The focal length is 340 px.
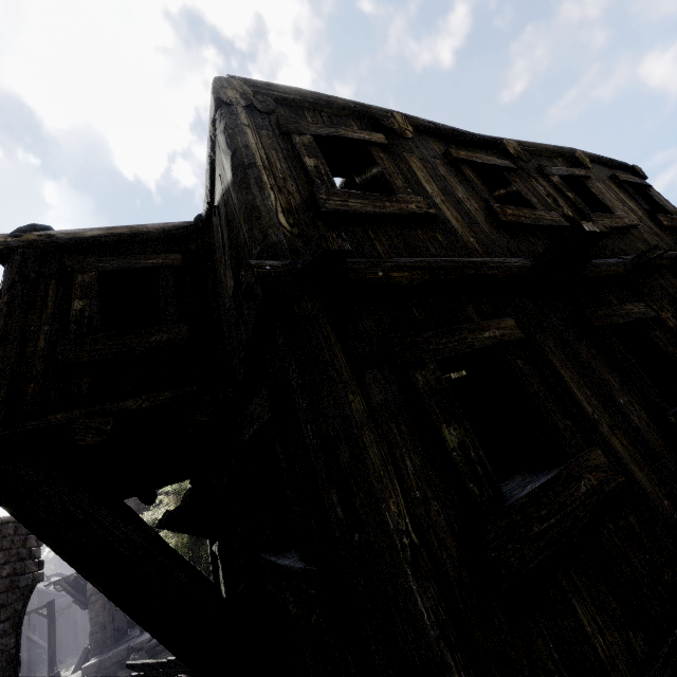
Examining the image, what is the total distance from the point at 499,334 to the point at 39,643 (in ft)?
159

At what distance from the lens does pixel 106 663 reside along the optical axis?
19188 mm

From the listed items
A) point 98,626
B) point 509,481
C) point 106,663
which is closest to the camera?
point 509,481

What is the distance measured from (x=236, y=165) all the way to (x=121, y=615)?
3128 cm

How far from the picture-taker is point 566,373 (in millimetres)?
2877

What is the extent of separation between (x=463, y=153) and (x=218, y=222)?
3.39 metres

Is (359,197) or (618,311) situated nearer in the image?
(359,197)

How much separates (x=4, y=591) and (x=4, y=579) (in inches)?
14.7

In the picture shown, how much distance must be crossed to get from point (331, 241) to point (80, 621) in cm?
5368

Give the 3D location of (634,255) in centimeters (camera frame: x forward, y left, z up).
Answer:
(468, -408, 115)

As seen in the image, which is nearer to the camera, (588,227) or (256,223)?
(256,223)

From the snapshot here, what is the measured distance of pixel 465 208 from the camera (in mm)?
3943

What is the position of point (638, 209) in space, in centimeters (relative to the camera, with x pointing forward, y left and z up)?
(620, -549, 235)

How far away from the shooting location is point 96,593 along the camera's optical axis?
22.2m

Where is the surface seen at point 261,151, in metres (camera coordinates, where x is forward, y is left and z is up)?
(3.04, 0.69, 1.68)

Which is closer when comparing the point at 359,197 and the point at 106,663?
the point at 359,197

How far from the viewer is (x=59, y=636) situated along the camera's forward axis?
35469 mm

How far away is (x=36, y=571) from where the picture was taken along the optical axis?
41.4ft

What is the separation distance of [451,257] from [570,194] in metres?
3.64

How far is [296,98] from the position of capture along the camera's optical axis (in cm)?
385

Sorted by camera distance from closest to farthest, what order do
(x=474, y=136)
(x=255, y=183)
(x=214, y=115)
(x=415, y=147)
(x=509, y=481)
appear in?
(x=509, y=481) → (x=255, y=183) → (x=214, y=115) → (x=415, y=147) → (x=474, y=136)

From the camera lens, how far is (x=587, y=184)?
586 cm

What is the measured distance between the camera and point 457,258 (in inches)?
121
